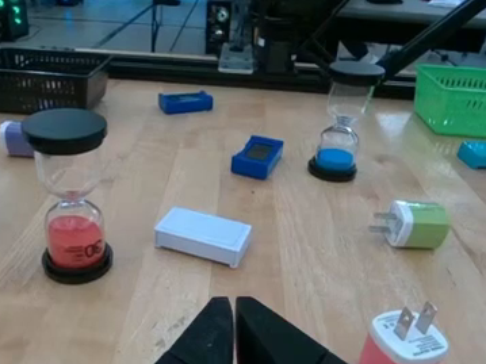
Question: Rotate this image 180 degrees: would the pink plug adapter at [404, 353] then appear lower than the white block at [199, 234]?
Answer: no

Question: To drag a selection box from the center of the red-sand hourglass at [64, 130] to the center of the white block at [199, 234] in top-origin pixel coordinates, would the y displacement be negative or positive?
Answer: positive

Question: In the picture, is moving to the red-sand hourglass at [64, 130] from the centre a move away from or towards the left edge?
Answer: towards

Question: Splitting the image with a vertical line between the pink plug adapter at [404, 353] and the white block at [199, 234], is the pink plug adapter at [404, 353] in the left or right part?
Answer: right

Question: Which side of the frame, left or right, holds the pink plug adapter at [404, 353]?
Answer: right

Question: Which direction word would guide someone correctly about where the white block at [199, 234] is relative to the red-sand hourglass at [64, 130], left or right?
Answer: right

